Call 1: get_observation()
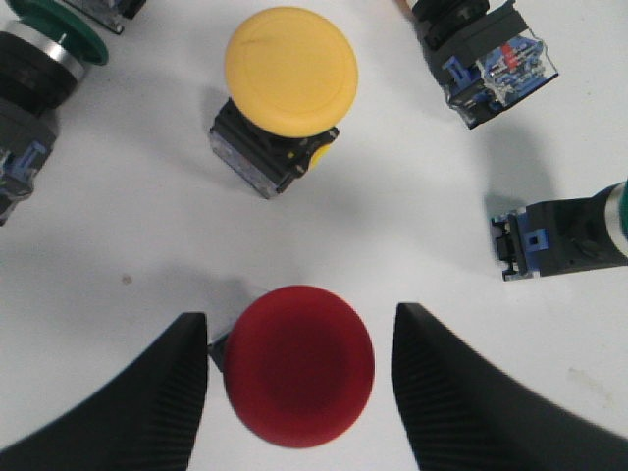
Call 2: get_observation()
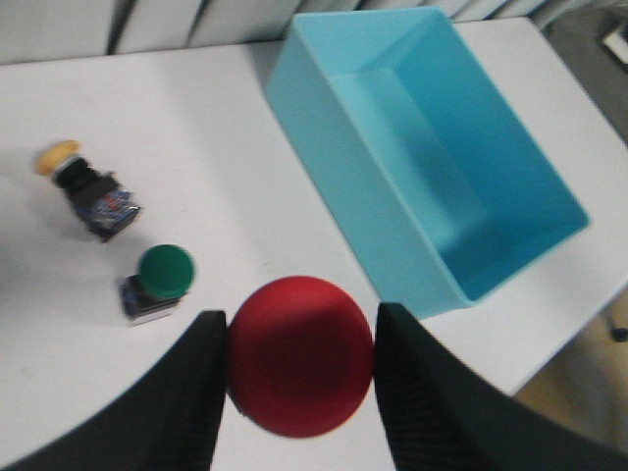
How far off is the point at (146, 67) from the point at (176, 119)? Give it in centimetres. approximately 6.3 cm
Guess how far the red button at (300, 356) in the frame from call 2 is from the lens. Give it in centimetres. approximately 11.3 cm
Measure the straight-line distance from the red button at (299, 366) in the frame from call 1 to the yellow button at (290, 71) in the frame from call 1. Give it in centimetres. approximately 8.1 cm
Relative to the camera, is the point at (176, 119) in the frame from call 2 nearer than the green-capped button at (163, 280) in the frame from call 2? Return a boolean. false
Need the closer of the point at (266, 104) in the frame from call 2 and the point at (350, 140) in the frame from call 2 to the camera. the point at (350, 140) in the frame from call 2
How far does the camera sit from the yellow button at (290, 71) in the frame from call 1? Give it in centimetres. approximately 13.7 cm
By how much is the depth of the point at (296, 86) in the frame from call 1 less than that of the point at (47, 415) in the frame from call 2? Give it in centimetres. 18.5 cm
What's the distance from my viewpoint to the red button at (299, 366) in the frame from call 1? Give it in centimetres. approximately 12.2 cm
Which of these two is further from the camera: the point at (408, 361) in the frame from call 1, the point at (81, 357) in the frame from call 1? the point at (81, 357) in the frame from call 1
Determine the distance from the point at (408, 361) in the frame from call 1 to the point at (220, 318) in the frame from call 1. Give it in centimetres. approximately 10.7 cm
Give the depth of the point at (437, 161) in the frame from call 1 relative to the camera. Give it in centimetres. approximately 22.7 cm
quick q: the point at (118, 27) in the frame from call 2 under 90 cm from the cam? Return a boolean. true
